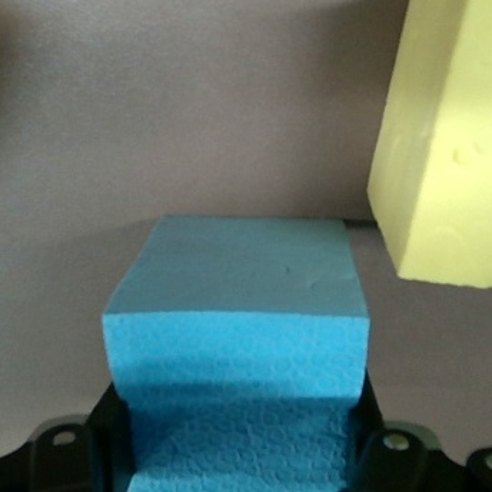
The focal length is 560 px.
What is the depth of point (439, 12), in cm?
12.0
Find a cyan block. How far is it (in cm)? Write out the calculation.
Pixel: (238, 323)
Opposite edges: (111, 364), (364, 370)
Size in the image = sqrt((364 - 111)^2 + (370 - 364)^2) = 253 px
True size: about 5.8 cm
Distance = focal length * true size / size in the image = 560 * 5.8 / 253 = 12.8 cm
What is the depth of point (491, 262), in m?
0.12
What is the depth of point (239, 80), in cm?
16.4
